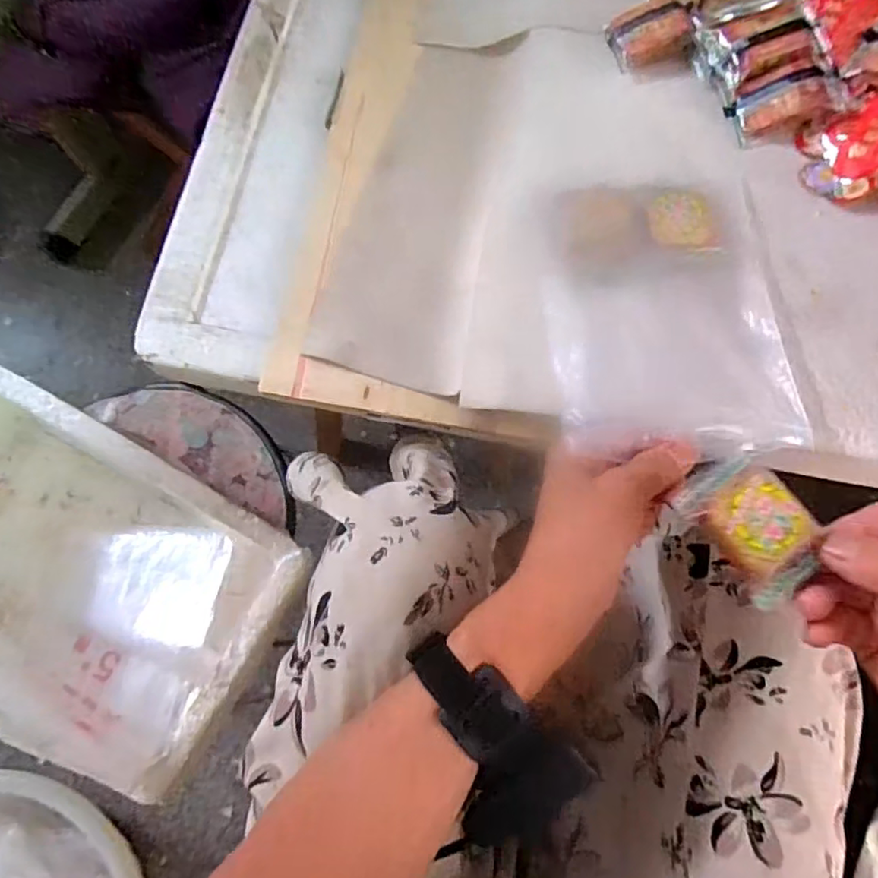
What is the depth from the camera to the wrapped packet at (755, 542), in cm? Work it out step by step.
Edges: (701, 463), (805, 584)
Actual size across the view ~ 7.3 cm
Size in pixels = sqrt((805 - 701)**2 + (584 - 463)**2) = 160 px
Focal length ~ 610 px
Distance from the camera = focal length * actual size / size in pixels = 610 * 7.3 / 160 = 27.8 cm
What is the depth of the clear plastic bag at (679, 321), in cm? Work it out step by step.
Edges: (701, 191), (703, 450)
Actual size across the view ~ 15.0 cm
Size in pixels = sqrt((703 - 701)**2 + (450 - 191)**2) = 259 px
Distance from the camera = focal length * actual size / size in pixels = 610 * 15.0 / 259 = 35.3 cm
